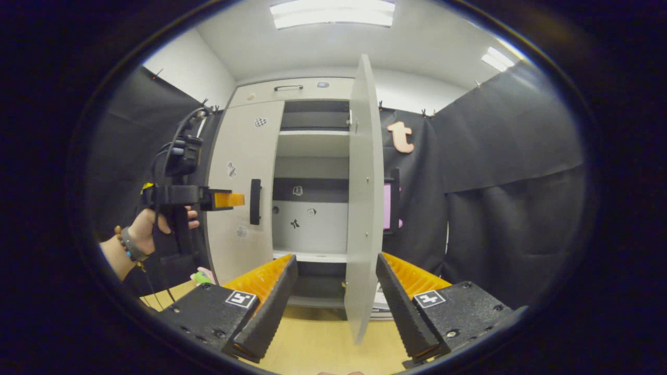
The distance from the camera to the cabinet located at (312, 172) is 78 cm.
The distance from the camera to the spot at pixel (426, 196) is 99 cm.
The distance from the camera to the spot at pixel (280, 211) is 77 cm.
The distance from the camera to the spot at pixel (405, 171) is 101 cm.
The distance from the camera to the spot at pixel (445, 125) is 91 cm.
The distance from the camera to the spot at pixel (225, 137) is 47 cm.
